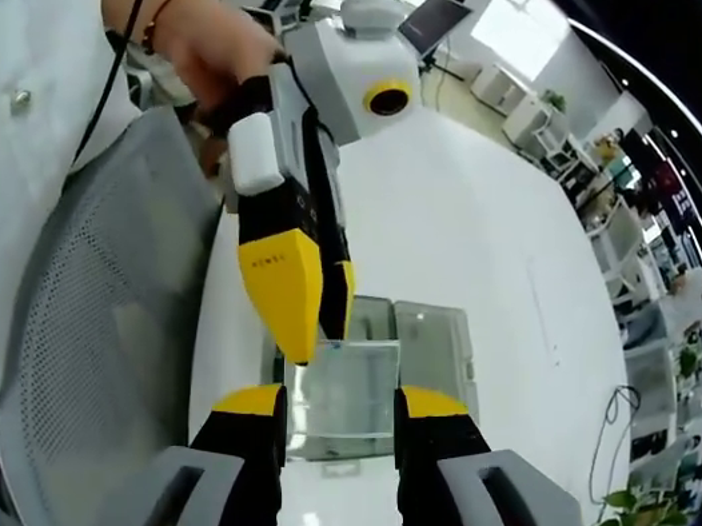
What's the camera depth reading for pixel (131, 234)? 7.4 in
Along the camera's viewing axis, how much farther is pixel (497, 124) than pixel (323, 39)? 127.8 in
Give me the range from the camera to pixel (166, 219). 9.2 in
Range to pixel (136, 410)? 6.5 in
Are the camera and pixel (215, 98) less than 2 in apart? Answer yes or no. no
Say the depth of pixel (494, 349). 14.9 in
